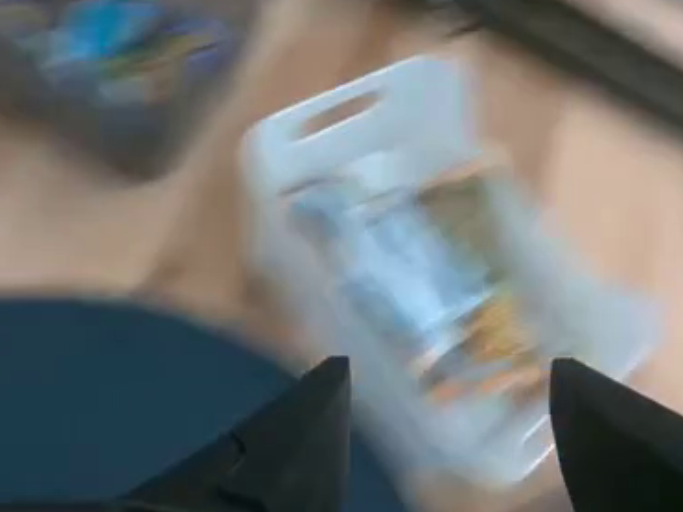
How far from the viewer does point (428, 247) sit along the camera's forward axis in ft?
1.086

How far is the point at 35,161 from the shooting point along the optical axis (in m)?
0.323

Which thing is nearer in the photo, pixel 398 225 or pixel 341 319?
pixel 341 319

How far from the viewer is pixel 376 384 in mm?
285

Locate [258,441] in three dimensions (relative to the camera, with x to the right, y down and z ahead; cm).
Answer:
(-1.0, 2.2, 7.2)

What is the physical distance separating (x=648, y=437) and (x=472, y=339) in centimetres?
23.9

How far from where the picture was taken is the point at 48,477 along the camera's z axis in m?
0.264

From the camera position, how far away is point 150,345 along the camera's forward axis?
0.978ft

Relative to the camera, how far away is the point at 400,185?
0.356 m

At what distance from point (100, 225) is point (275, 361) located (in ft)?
0.371

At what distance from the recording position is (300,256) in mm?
276

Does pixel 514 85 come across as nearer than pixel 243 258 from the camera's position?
No

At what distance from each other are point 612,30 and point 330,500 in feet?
1.696

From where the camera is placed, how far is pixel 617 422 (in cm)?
7.6

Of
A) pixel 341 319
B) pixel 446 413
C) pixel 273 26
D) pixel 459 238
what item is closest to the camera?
pixel 446 413

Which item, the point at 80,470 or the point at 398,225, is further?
the point at 398,225

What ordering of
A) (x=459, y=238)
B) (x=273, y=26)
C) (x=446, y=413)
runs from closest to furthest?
(x=446, y=413) < (x=459, y=238) < (x=273, y=26)

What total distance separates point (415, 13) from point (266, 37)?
0.122m

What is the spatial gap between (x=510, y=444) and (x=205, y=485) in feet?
0.734

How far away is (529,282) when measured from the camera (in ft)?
1.123

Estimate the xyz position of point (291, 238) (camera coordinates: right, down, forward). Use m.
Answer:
(-0.021, -0.008, 0.273)

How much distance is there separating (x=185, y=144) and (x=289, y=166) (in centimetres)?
6.2

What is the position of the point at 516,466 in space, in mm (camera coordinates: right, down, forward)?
(72, 87, 239)
